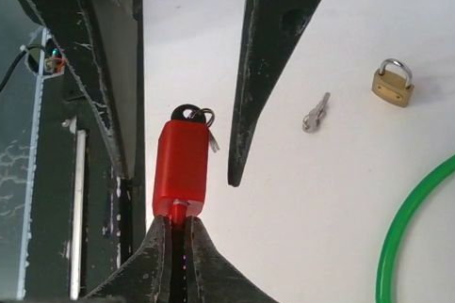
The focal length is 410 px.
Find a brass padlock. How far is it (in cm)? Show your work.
Position in the image: (393, 87)
Opposite edges: (374, 75), (413, 88)
Size in pixels = sqrt((413 - 374)**2 + (88 - 75)**2) = 41 px
Physical size ~ 3.6 cm
Depth = focal length * physical size / size in pixels = 410 * 3.6 / 41 = 36.0 cm
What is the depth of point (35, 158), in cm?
51.4
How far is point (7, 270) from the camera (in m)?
0.474
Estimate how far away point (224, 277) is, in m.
0.090
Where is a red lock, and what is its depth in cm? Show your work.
Position in the image: (182, 158)
Opposite edges: (156, 163), (207, 168)
Size in pixels = sqrt((207 - 156)**2 + (168 - 163)**2) = 51 px
Physical size ~ 1.8 cm
Depth = focal length * physical size / size in pixels = 410 * 1.8 / 51 = 14.5 cm
